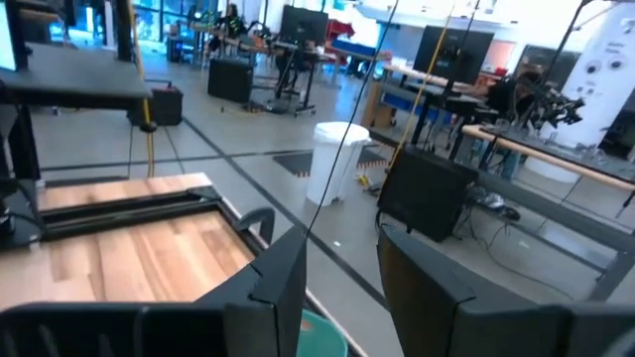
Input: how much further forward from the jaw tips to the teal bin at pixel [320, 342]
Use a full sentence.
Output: In the pointing direction, the distance still to close between the jaws and the teal bin at pixel [320, 342] is 21.0 centimetres.
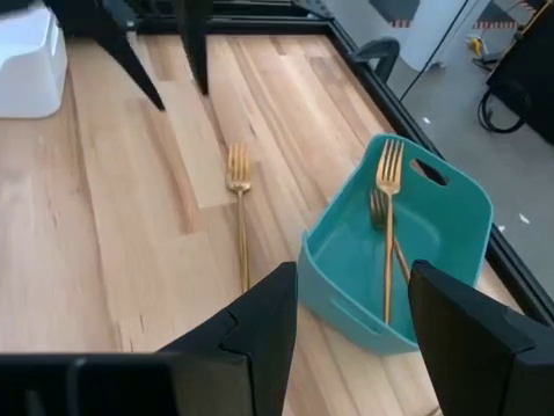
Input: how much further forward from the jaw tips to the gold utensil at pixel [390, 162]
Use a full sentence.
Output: In the pointing direction, the distance still to close between the jaws and the gold utensil at pixel [390, 162] is 30.5 centimetres.
